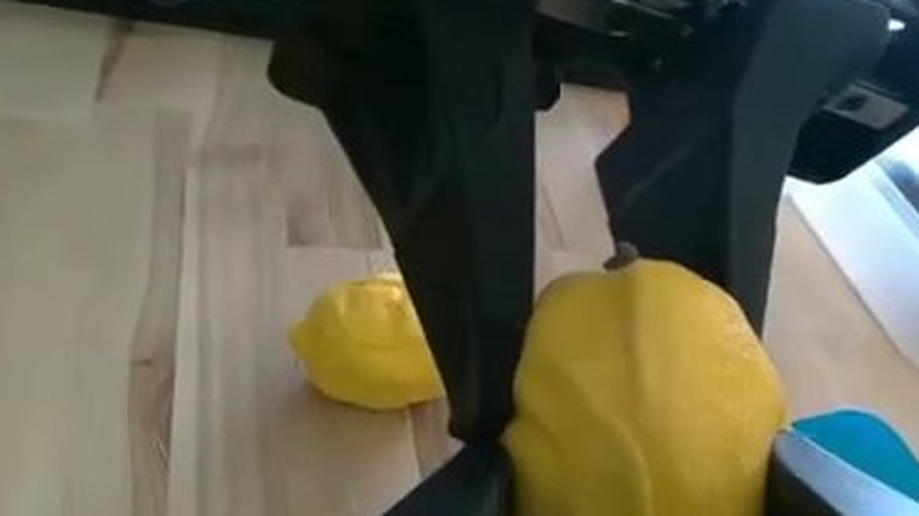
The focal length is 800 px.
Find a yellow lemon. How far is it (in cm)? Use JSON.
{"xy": [359, 345], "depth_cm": 29.2}
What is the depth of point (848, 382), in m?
0.429
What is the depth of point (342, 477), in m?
0.294
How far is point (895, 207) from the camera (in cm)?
45.7
